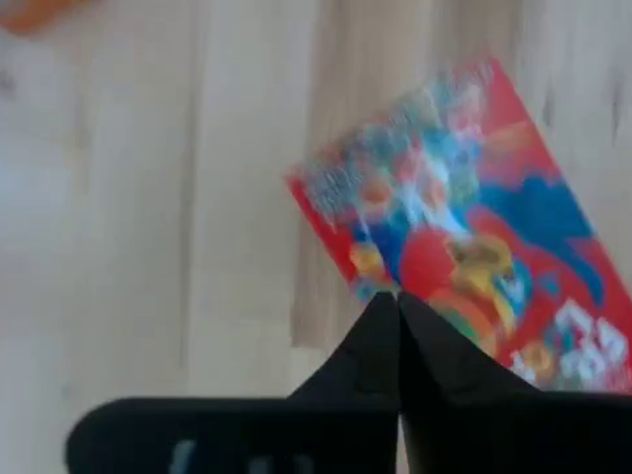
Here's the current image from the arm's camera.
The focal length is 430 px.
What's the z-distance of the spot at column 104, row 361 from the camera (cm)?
18.1
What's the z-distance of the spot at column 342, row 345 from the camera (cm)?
7.4
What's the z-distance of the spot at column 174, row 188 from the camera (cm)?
17.2
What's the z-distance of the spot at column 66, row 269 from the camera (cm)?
17.9
